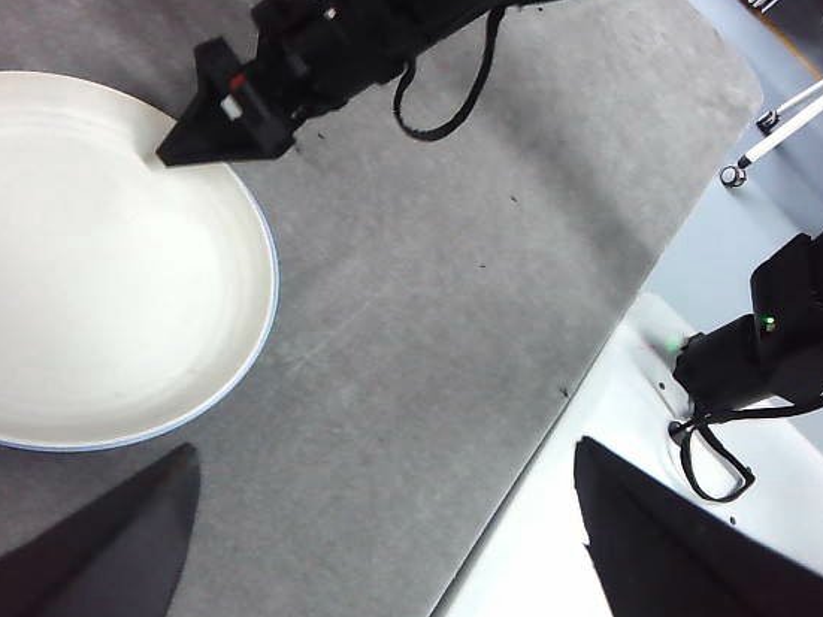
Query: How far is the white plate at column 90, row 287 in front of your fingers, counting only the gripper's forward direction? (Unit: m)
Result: about 0.214 m
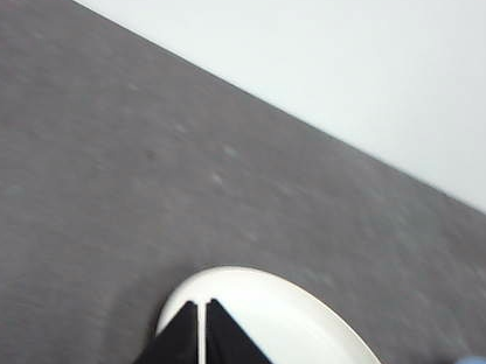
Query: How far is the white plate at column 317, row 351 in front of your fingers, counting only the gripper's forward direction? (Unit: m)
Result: about 0.244 m
